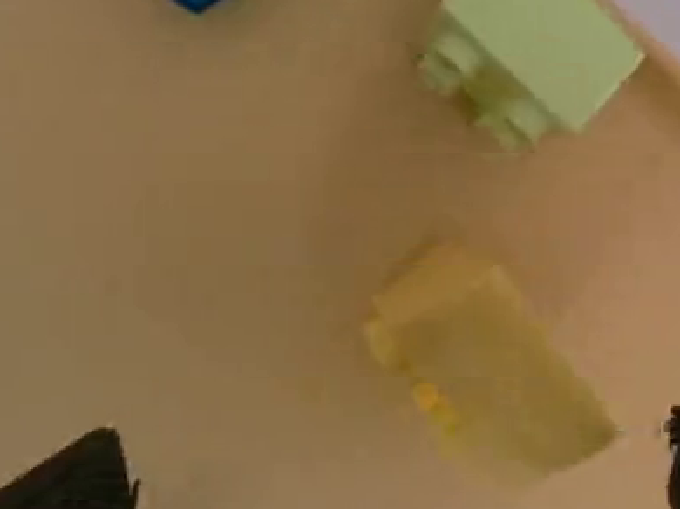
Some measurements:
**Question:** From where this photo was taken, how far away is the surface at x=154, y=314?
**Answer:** 14.5 cm

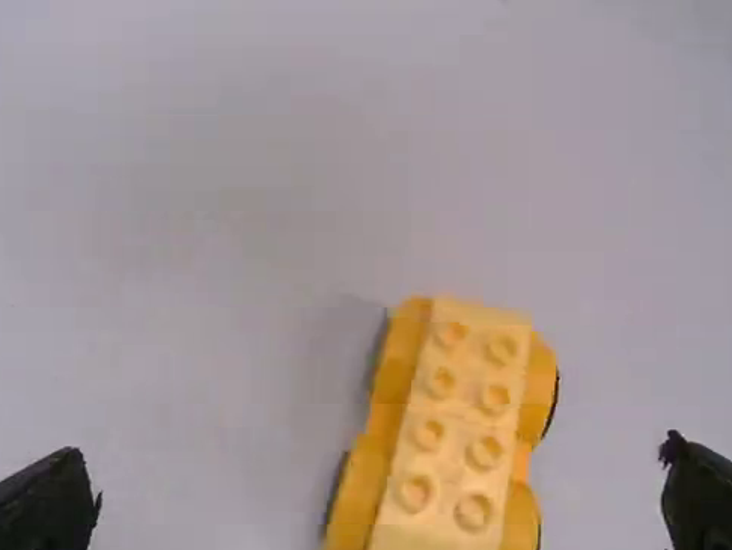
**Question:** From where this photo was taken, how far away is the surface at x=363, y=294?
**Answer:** 22.3 cm

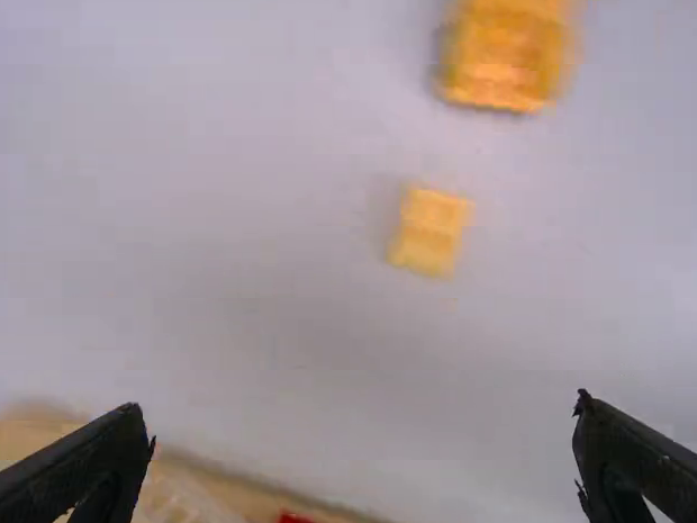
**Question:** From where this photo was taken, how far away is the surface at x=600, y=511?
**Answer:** 8.3 cm

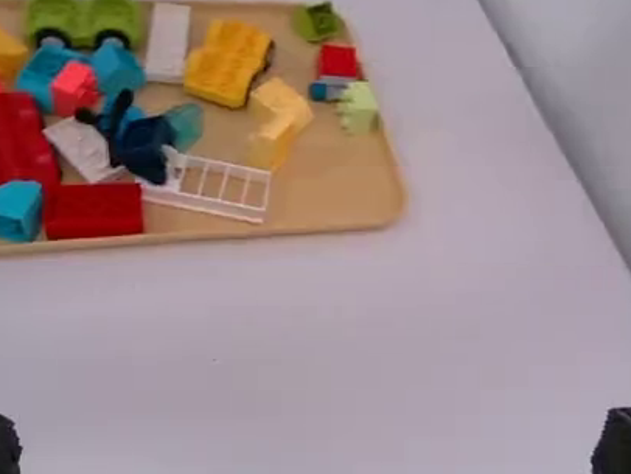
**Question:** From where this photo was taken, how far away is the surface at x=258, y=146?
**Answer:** 46.0 cm

